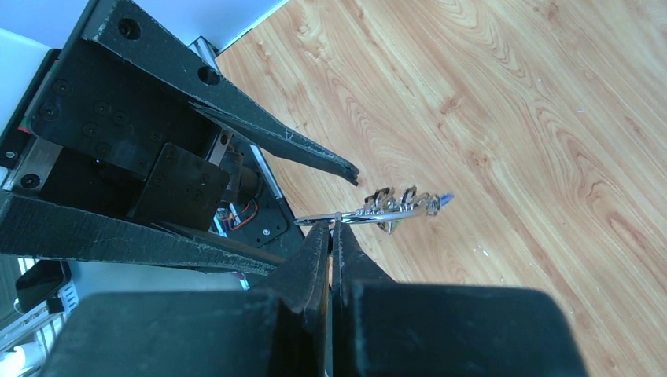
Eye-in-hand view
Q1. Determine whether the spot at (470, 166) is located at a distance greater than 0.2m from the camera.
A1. yep

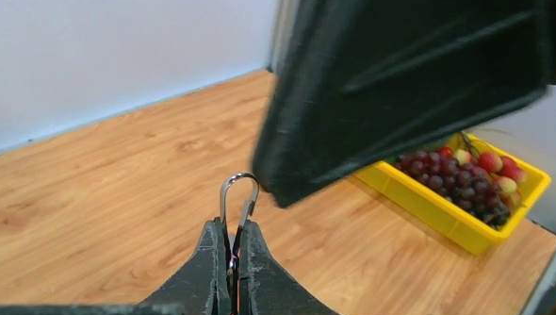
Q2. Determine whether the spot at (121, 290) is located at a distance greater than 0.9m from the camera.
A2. nope

